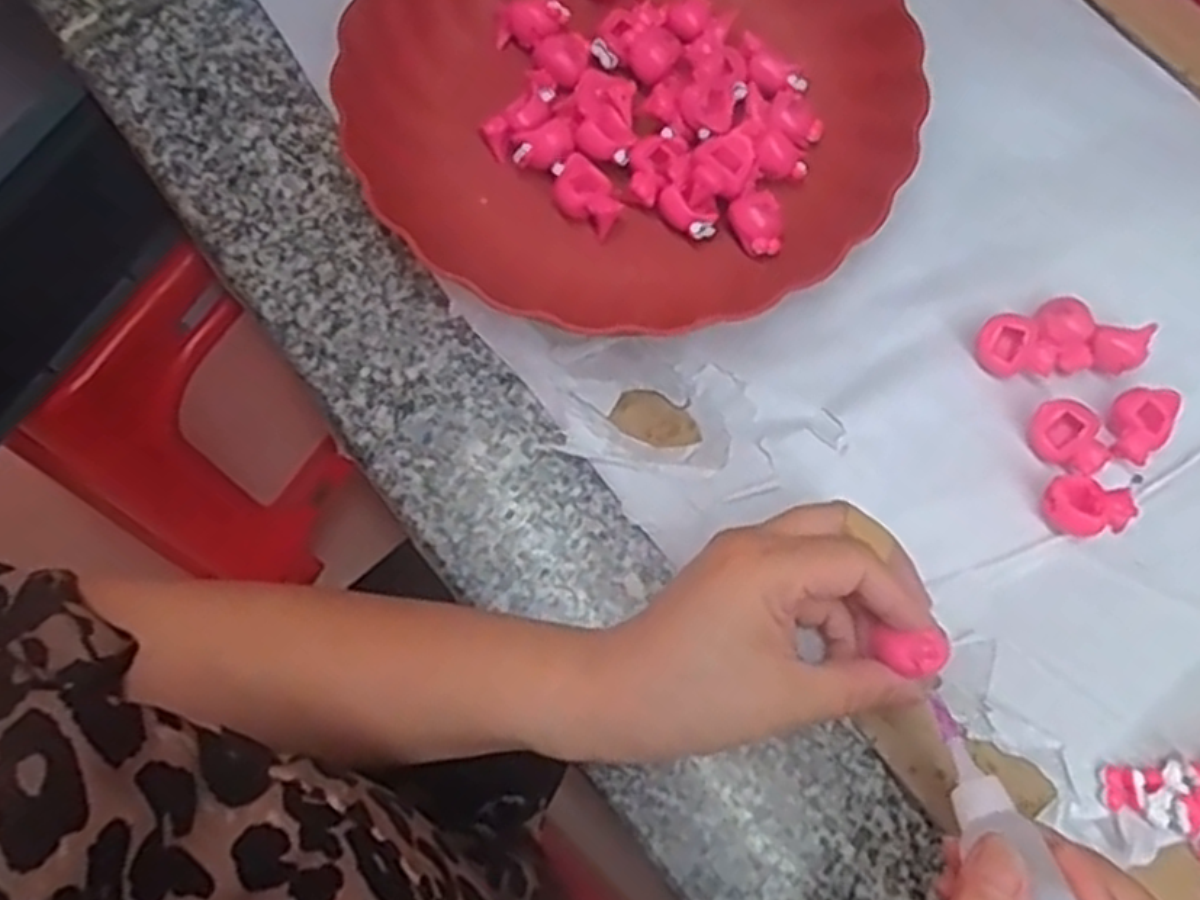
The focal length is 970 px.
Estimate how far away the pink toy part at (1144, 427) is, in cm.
39.8
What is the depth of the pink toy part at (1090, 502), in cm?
38.4
